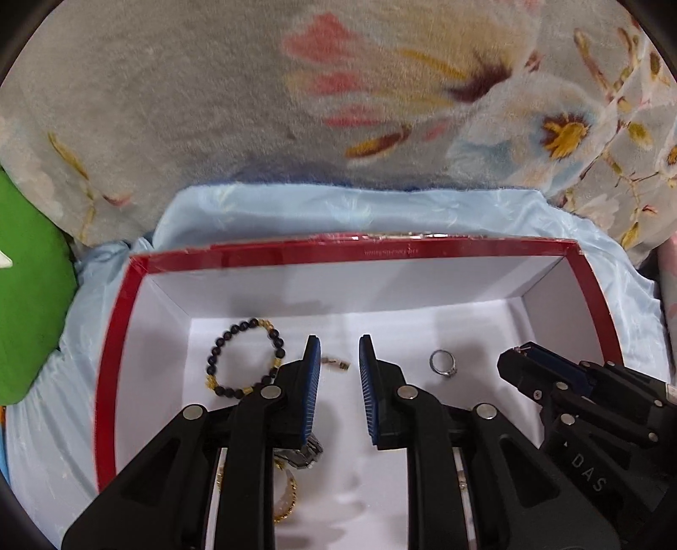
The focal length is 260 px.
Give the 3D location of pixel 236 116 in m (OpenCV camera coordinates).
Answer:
(-0.076, -0.119, 0.158)

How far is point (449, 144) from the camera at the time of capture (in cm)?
19.5

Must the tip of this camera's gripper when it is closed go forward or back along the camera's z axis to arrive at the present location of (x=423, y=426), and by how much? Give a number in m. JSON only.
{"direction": "back", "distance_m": 0.071}

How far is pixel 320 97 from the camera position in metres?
0.153

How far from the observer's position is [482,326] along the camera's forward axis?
7.84 inches

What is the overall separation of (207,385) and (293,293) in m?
0.102

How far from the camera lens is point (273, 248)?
0.133 m

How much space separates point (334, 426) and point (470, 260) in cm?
14.4

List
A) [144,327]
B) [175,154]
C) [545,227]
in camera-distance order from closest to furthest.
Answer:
[144,327], [175,154], [545,227]

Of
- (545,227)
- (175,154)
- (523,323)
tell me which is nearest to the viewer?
(175,154)

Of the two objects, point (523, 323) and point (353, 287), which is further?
point (523, 323)

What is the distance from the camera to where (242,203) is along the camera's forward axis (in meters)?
0.192

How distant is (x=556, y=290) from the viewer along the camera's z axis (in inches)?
6.53

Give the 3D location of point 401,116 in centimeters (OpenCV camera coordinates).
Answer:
(4.8, -12.0, 16.8)

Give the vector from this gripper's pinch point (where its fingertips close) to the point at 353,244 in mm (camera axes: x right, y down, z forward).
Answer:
(8, -51, 4)

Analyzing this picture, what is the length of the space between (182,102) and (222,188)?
8.2 cm

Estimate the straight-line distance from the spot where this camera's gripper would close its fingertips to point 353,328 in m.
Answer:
0.069

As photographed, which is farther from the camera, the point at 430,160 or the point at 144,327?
the point at 430,160

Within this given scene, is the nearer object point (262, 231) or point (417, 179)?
point (262, 231)

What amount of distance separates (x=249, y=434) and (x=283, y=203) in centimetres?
17.3

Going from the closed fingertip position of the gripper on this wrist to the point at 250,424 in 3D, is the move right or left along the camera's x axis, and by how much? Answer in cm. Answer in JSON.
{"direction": "left", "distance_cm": 2.3}

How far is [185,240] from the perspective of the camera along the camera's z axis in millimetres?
198

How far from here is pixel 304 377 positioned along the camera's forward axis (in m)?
0.086

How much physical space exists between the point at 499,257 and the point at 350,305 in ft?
0.367

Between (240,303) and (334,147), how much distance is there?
0.468 ft

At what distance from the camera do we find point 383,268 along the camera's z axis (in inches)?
5.97

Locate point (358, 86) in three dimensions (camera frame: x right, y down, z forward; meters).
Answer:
(0.014, -0.129, 0.144)
